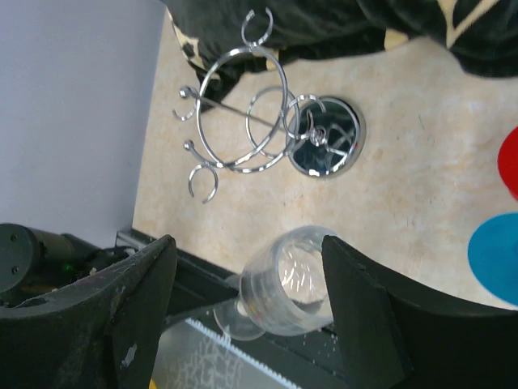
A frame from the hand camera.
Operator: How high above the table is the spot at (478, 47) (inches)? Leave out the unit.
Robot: 1.9
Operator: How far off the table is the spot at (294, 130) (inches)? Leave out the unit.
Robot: 0.9
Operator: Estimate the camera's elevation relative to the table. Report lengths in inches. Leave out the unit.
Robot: 20.2
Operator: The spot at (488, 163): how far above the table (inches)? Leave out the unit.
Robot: 0.0
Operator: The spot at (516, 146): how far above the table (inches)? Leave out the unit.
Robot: 6.5
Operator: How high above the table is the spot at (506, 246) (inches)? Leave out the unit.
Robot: 0.7
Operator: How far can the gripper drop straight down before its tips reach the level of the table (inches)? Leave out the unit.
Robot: 15.6
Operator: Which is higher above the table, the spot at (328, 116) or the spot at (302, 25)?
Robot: spot at (302, 25)
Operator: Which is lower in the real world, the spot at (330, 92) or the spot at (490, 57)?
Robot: spot at (330, 92)
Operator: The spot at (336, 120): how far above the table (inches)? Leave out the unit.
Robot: 0.7
